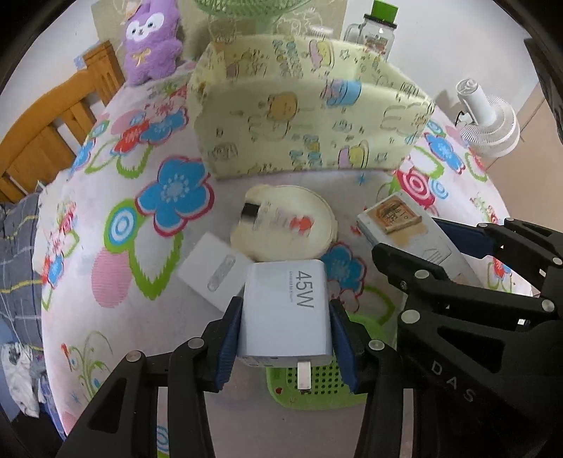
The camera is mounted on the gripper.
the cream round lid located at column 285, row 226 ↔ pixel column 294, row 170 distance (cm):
7.0
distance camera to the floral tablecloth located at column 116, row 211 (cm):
17.6
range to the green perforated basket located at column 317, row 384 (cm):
12.9
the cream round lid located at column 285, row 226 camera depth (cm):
16.4
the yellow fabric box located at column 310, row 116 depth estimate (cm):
13.4
